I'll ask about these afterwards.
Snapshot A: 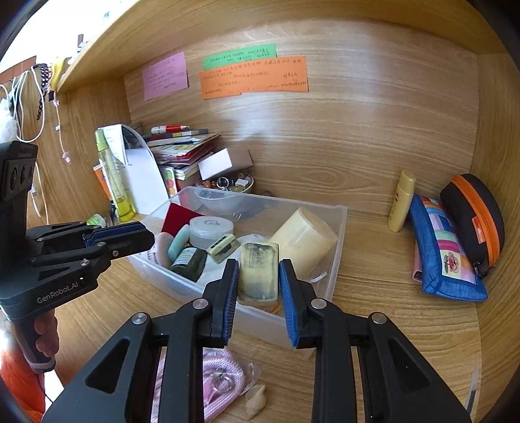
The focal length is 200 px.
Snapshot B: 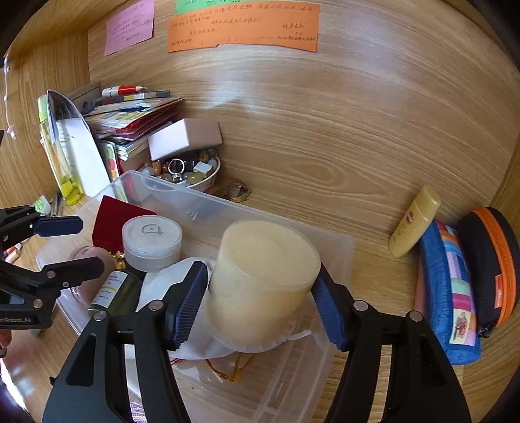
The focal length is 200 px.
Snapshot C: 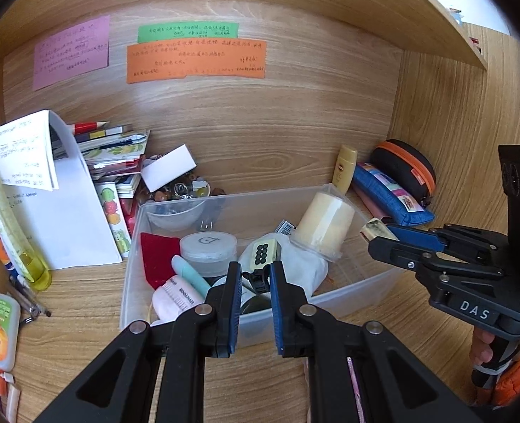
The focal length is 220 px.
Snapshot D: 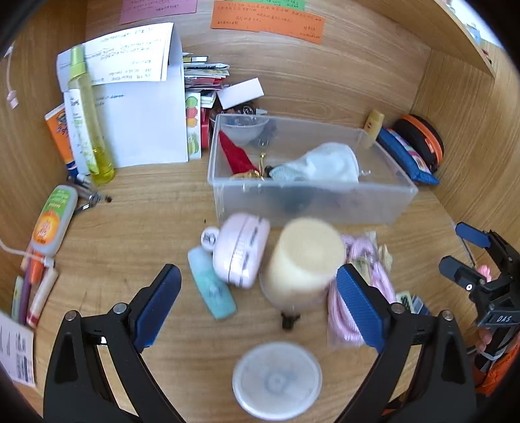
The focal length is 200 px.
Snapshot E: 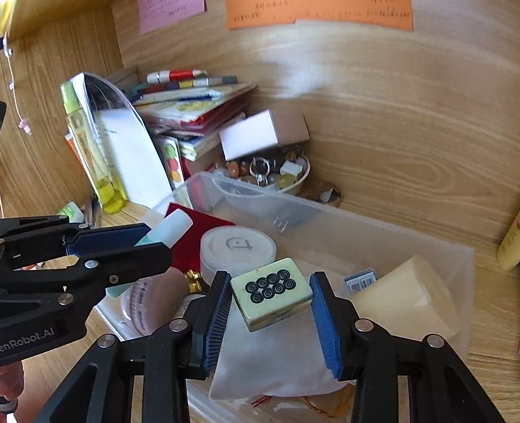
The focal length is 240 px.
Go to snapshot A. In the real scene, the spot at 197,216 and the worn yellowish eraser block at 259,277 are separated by 9 inches, point to point.
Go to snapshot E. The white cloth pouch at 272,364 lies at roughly 4 inches from the camera.
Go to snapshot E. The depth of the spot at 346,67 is 8 inches.
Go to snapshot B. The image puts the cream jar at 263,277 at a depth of 3 inches.
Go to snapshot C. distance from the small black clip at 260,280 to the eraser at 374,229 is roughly 4 inches
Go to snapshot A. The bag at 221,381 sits 5 inches from the camera.
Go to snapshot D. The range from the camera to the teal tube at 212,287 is 6 inches.
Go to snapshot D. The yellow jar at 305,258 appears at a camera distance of 5 inches.
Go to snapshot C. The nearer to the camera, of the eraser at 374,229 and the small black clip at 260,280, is the small black clip.
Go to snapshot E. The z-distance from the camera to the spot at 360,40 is 7 inches.
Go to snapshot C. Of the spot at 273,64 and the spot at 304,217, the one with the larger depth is the spot at 273,64.
